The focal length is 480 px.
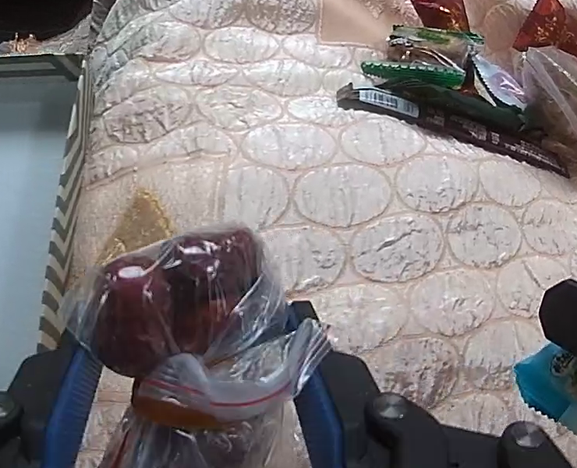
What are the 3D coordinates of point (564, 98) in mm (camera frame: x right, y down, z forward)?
(155, -68, 224)

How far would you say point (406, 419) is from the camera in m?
0.082

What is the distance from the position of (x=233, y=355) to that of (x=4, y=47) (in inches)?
17.07

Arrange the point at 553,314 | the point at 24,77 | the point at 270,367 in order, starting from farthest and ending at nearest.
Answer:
the point at 24,77 > the point at 553,314 > the point at 270,367

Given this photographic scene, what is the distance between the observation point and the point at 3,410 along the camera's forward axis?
0.227 ft

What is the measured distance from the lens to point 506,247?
0.693 ft

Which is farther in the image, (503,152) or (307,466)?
(503,152)

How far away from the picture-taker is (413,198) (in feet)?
0.687

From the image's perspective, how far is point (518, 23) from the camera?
0.983ft

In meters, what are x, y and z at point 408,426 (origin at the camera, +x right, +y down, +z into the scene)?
(0.023, 0.034, 0.080)

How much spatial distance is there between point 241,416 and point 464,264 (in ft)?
0.471

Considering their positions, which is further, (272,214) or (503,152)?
(503,152)

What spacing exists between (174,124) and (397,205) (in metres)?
0.109

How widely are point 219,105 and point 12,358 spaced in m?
0.152

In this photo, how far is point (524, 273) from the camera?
20.6cm

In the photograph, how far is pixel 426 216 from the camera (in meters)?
0.207

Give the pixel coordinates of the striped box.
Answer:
[65, 200]

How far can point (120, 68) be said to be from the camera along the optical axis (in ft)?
0.799
